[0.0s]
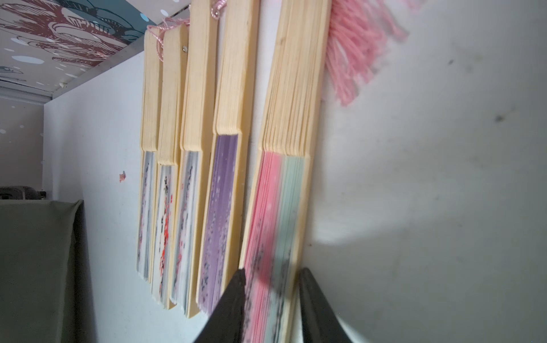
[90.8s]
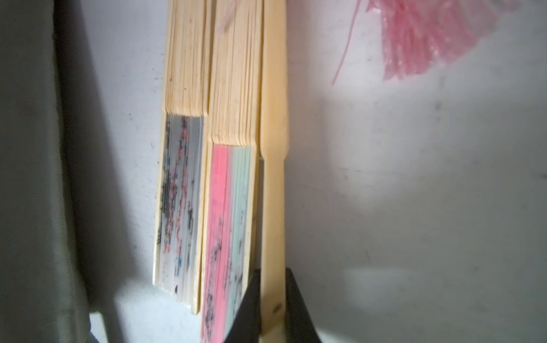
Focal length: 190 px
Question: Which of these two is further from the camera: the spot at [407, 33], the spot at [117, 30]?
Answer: The more distant is the spot at [117, 30].

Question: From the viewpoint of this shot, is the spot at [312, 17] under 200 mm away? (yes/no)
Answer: Yes

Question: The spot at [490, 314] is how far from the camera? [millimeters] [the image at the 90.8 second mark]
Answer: Maybe 66 mm.

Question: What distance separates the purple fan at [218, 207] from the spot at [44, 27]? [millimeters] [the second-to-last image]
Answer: Best guess: 371 mm.

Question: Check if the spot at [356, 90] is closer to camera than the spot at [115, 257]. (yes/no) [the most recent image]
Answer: Yes

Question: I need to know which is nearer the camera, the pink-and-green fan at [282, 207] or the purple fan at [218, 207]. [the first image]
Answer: Going with the pink-and-green fan.

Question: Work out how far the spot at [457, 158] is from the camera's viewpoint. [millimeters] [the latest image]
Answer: The depth is 67 mm.

